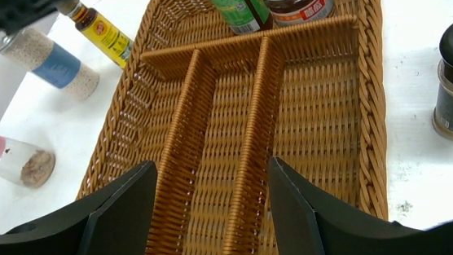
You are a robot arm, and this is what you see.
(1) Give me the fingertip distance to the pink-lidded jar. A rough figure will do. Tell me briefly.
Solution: My estimate: 41 cm.
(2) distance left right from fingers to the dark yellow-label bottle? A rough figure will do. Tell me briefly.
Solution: Best guess: 15 cm to the left.
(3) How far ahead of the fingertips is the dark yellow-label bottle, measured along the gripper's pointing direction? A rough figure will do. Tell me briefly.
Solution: That'd be 30 cm.
